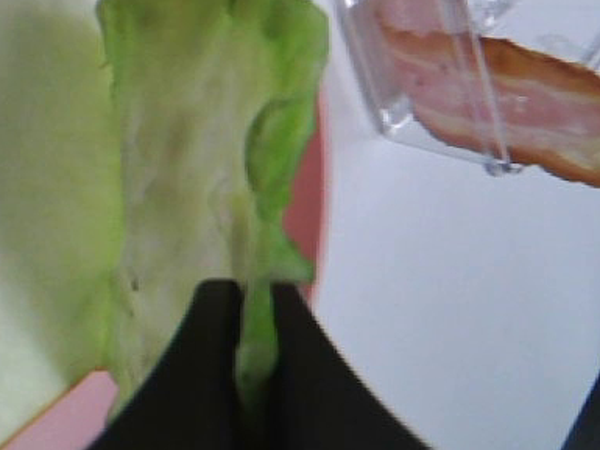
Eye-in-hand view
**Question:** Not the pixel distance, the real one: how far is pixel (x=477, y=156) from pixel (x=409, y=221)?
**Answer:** 2.5 inches.

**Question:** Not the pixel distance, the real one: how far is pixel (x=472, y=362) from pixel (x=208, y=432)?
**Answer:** 12.2 inches.

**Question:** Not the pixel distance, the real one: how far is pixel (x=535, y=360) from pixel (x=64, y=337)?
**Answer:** 12.3 inches.

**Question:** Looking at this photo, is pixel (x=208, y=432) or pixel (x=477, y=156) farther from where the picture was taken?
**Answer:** Pixel (x=477, y=156).

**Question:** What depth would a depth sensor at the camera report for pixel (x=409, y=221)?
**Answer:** 12.5 inches.

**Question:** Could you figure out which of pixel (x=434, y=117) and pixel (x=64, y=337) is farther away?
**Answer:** Pixel (x=434, y=117).

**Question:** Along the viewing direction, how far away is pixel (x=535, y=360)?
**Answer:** 16.7 inches.

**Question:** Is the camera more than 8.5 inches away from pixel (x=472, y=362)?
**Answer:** Yes.

